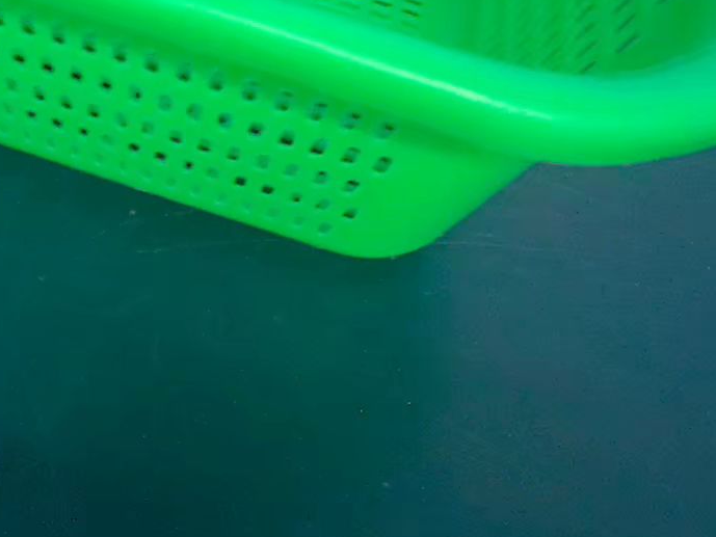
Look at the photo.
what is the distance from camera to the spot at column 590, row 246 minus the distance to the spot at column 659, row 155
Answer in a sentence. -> Depth-wise, the spot at column 590, row 246 exceeds the spot at column 659, row 155 by 107 millimeters.
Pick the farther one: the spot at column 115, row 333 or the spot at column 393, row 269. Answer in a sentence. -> Out of the spot at column 115, row 333 and the spot at column 393, row 269, the one further from the camera is the spot at column 393, row 269.
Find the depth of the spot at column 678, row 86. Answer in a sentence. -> From the lens, the spot at column 678, row 86 is about 133 millimeters away.
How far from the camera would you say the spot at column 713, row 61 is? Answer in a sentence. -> The z-distance from the camera to the spot at column 713, row 61 is 139 millimeters.
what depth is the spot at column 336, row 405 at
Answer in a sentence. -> By my estimate, the spot at column 336, row 405 is 189 millimeters from the camera.
